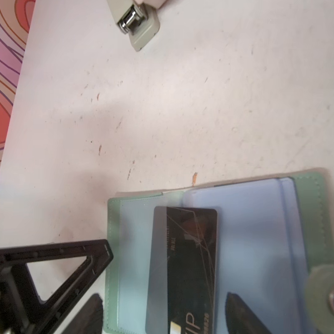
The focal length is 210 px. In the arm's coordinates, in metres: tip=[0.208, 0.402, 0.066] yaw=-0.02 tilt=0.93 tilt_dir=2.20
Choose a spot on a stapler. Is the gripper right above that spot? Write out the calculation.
Stapler: at (138, 24)
Spot straight below the gripper: (202, 287)
Gap right in the image ≈ -0.054 m
Gap up in the image ≈ 0.215 m
Image right, in the arm's axes = (cos(yaw), sin(yaw)) = (cos(-0.02), sin(-0.02)) = (1.000, -0.020)
Image up, in the arm's axes = (-sin(yaw), cos(yaw)) = (0.020, 1.000)
Move = gap right × image right + gap up × image up = -0.054 × (1.000, -0.020) + 0.215 × (0.020, 1.000) = (-0.050, 0.216) m
New position = tip + move = (0.208, 0.402) + (-0.050, 0.216) = (0.158, 0.618) m
Distance to move = √((-0.050)² + 0.216²) = 0.222 m
Lined up (within 0.02 m)? 0.222 ≥ 0.02, so no
